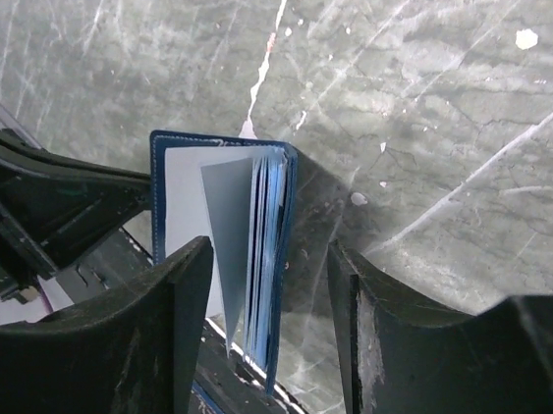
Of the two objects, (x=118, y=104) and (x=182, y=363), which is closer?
(x=182, y=363)

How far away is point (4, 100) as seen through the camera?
45.7 cm

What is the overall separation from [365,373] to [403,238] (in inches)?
4.44

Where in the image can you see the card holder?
(269, 212)

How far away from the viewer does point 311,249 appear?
215mm

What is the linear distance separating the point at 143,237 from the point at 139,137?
0.081m

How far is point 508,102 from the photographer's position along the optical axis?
0.147m

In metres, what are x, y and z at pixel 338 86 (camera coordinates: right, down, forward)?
(0.031, -0.060, 0.190)

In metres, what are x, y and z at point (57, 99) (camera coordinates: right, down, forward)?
(-0.214, -0.105, 0.376)

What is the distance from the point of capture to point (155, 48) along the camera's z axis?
0.893 ft

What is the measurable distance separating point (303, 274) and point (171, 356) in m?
0.133

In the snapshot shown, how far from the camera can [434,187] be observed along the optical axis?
0.169m

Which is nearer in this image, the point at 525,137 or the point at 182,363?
the point at 182,363

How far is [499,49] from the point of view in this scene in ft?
0.478

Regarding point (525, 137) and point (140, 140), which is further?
point (140, 140)

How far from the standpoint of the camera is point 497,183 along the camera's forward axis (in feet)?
0.504

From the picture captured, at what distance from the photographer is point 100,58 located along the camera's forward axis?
1.042 feet

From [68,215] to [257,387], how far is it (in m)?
0.162
